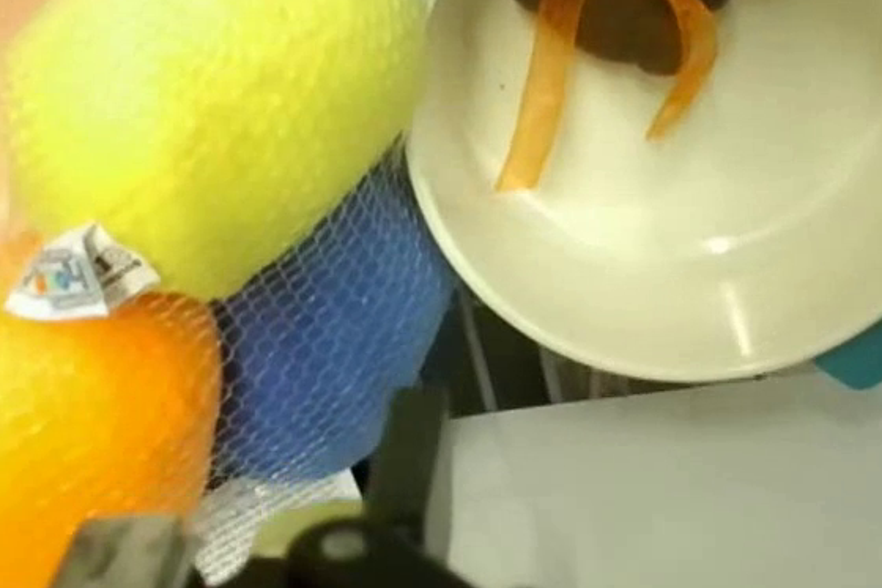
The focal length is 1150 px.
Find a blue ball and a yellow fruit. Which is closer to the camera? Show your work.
Blue ball: pixel (329, 330), depth ≈ 24.0 cm
Yellow fruit: pixel (210, 79), depth ≈ 19.2 cm
Comparison: 19.2 < 24.0
Closer to the camera: yellow fruit
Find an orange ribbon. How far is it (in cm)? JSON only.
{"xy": [542, 95], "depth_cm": 27.5}
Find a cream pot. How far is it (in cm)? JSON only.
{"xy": [830, 166], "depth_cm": 28.5}
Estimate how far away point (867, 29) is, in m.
0.260
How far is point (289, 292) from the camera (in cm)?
23.4
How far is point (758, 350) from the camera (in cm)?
26.3
